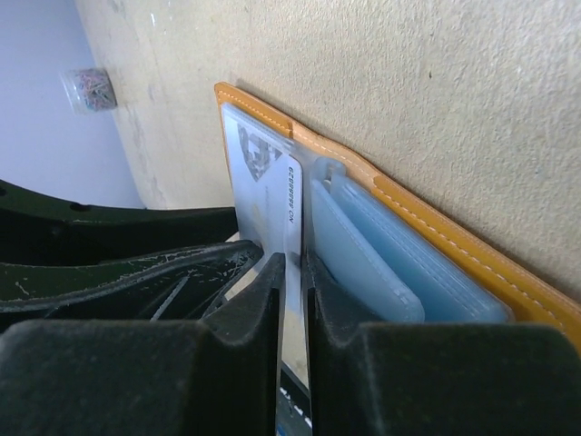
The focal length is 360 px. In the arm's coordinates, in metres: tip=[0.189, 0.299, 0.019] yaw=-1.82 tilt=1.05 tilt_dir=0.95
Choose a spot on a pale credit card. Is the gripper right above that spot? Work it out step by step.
Pale credit card: pixel (267, 176)
Spot straight below the gripper: (313, 253)
Offset right in the picture ≈ -0.017 m
Offset up in the picture ≈ 0.032 m
Picture right, in the arm's axes = (cos(yaw), sin(yaw)) = (cos(-1.82), sin(-1.82)) = (-0.247, -0.969)
Picture up, in the arm's axes = (-sin(yaw), cos(yaw)) = (0.969, -0.247)
Move = offset right × picture right + offset up × picture up = -0.017 × (-0.247, -0.969) + 0.032 × (0.969, -0.247) = (0.035, 0.009) m
New position = tip + move = (0.189, 0.299) + (0.035, 0.009) = (0.224, 0.308) m
Length of the move = √(0.035² + 0.009²) = 0.036 m
Lined up (within 0.02 m)? 0.036 ≥ 0.02, so no
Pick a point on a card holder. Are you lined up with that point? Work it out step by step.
Card holder: pixel (450, 297)
Spot straight below the gripper: (313, 253)
Offset right in the picture ≈ 0.069 m
Offset up in the picture ≈ 0.036 m (measured in the arm's xy plane; from this camera angle, the point appears below the landing spot)
Picture right, in the arm's axes = (cos(yaw), sin(yaw)) = (cos(-1.82), sin(-1.82)) = (-0.247, -0.969)
Picture up, in the arm's axes = (-sin(yaw), cos(yaw)) = (0.969, -0.247)
Move = offset right × picture right + offset up × picture up = 0.069 × (-0.247, -0.969) + 0.036 × (0.969, -0.247) = (0.018, -0.076) m
New position = tip + move = (0.189, 0.299) + (0.018, -0.076) = (0.207, 0.223) m
Length of the move = √(0.018² + (-0.076)²) = 0.078 m
Lined up (within 0.02 m)? 0.078 ≥ 0.02, so no
